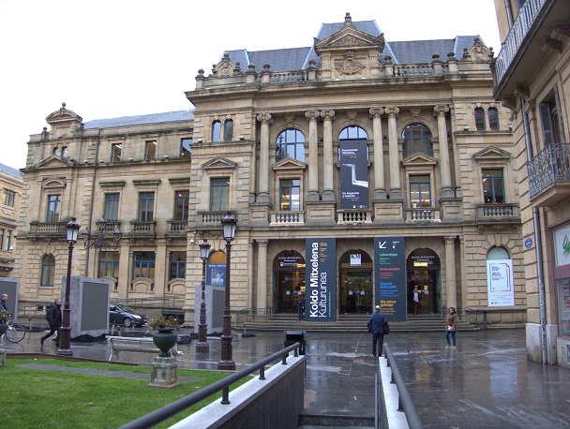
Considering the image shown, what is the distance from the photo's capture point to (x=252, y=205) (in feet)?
108

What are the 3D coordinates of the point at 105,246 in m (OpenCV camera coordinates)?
(-14.30, 2.58, 38.72)

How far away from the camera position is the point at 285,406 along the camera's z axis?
7.45 metres

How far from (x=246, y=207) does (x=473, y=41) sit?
70.3 feet

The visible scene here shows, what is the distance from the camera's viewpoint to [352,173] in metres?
32.7

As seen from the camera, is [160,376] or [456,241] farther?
[456,241]

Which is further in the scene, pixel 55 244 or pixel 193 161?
pixel 55 244

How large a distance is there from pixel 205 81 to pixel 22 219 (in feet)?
68.7

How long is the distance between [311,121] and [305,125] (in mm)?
1030

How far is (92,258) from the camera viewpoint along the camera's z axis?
39.8 meters

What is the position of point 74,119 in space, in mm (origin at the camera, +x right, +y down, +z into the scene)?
(-18687, -8449, 43156)

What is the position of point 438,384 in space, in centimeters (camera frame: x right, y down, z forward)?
(371, 412, 1176)

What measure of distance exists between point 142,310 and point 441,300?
21733 mm

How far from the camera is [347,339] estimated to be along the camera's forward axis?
24.8m

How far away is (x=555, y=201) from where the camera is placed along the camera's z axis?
13.7 metres

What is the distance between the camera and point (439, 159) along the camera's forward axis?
3269cm

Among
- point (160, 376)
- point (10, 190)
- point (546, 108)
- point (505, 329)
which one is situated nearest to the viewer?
point (160, 376)

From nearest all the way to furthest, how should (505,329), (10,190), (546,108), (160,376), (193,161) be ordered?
1. (160,376)
2. (546,108)
3. (505,329)
4. (193,161)
5. (10,190)

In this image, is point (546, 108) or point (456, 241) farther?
point (456, 241)

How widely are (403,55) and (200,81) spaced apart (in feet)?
51.6

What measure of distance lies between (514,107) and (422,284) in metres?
17.6

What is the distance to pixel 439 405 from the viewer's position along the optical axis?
9469 mm

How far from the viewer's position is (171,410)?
11.4 feet
